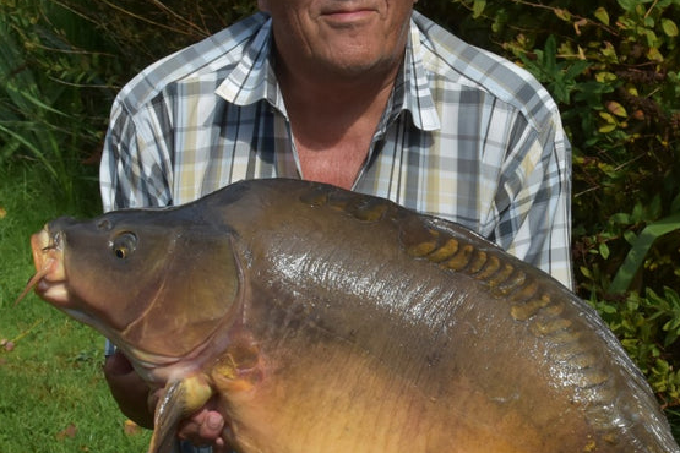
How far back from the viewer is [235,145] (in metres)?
2.47

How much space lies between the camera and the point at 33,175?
5362 millimetres

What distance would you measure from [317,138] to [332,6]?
0.86ft

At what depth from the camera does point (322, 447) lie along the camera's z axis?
1.78 m

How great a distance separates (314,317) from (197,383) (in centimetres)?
17

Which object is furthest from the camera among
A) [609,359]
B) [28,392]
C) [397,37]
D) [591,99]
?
[28,392]

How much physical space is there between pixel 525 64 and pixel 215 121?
46.1 inches

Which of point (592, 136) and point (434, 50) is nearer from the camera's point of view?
point (434, 50)

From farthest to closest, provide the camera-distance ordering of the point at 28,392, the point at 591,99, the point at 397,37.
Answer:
the point at 28,392 > the point at 591,99 > the point at 397,37

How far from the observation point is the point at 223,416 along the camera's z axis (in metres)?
1.83

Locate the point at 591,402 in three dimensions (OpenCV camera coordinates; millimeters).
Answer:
(309, 217, 1744)

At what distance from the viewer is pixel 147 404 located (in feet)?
7.32

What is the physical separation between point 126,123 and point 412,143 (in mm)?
487

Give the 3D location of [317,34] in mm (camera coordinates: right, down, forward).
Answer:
(-34, -308, 2332)

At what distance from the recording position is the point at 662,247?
334 cm

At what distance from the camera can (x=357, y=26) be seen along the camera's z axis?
232 centimetres

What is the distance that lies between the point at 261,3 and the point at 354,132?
0.28 metres

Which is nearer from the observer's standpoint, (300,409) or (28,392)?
(300,409)

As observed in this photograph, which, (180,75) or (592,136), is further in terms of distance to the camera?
(592,136)

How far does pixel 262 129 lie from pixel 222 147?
8 cm

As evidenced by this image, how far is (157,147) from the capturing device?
2482 millimetres

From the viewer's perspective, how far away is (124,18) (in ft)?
15.7

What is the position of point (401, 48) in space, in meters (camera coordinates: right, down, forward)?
(0.10, -0.30, 2.41)
